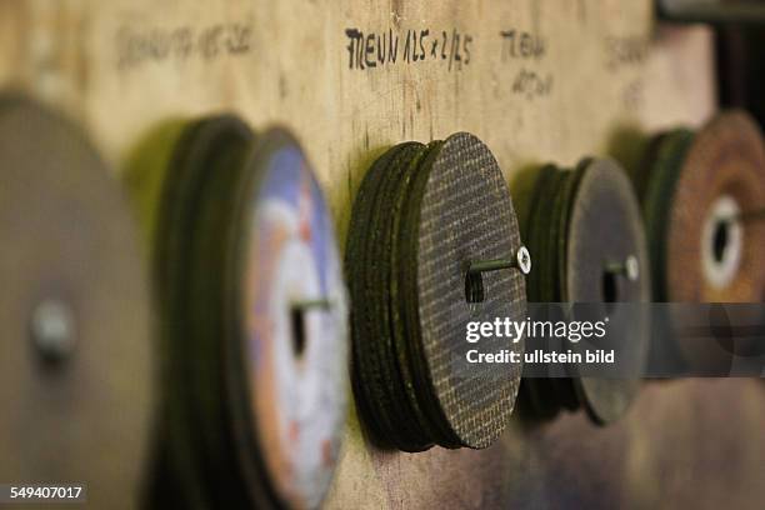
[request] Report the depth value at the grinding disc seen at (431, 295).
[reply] 80.4 centimetres
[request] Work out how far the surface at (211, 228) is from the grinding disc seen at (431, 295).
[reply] 14.0 centimetres
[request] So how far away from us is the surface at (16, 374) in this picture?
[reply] 61.4 centimetres
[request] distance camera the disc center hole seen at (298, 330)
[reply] 72.3 centimetres
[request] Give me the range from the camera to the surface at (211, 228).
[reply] 68.8 centimetres
